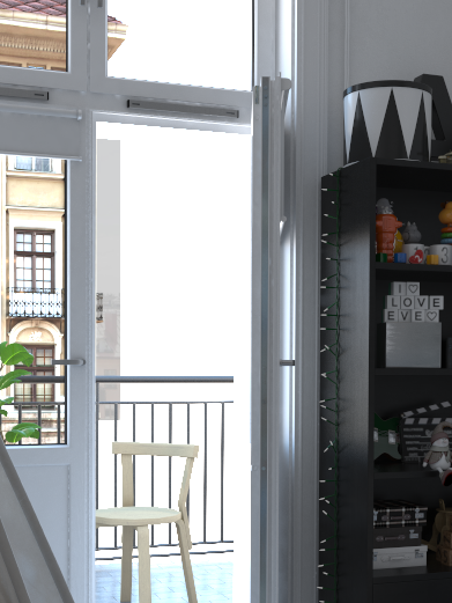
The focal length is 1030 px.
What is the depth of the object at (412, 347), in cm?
311.3
